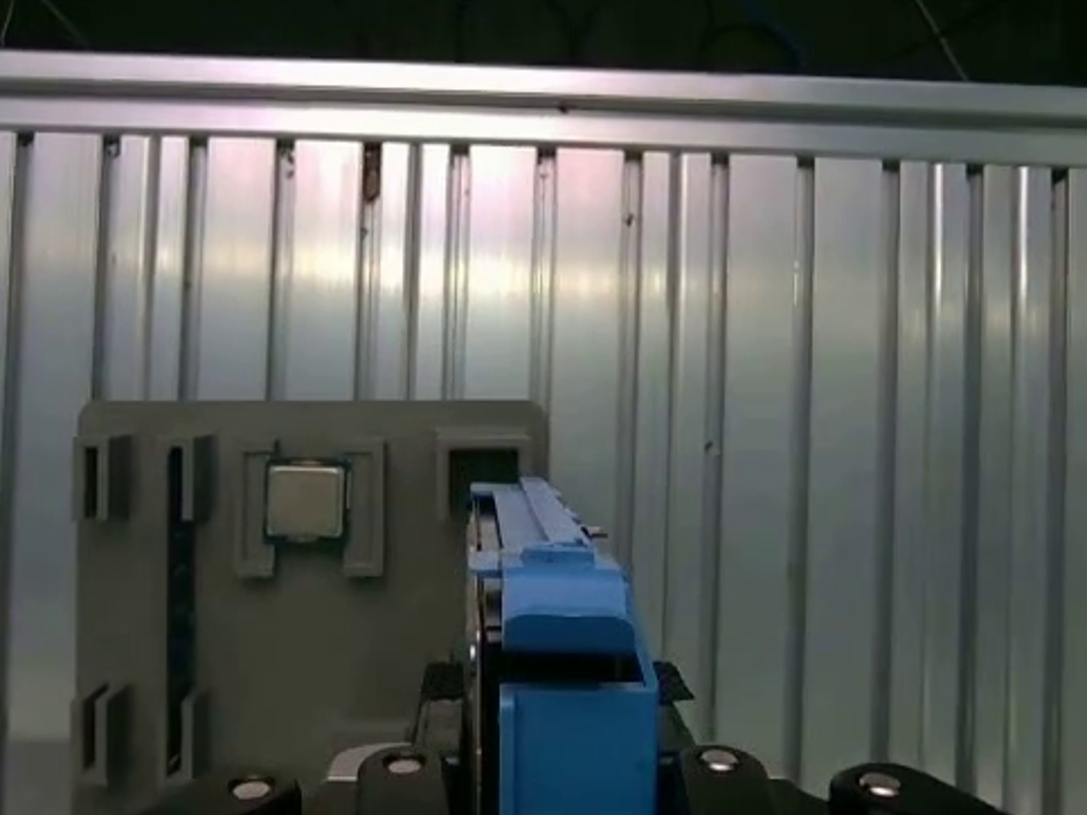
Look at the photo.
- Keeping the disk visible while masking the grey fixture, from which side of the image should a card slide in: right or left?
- left
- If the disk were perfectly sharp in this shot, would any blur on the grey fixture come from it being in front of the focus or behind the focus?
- behind the focus
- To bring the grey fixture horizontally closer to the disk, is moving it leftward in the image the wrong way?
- yes
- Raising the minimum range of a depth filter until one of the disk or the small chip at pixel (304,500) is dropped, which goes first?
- the disk
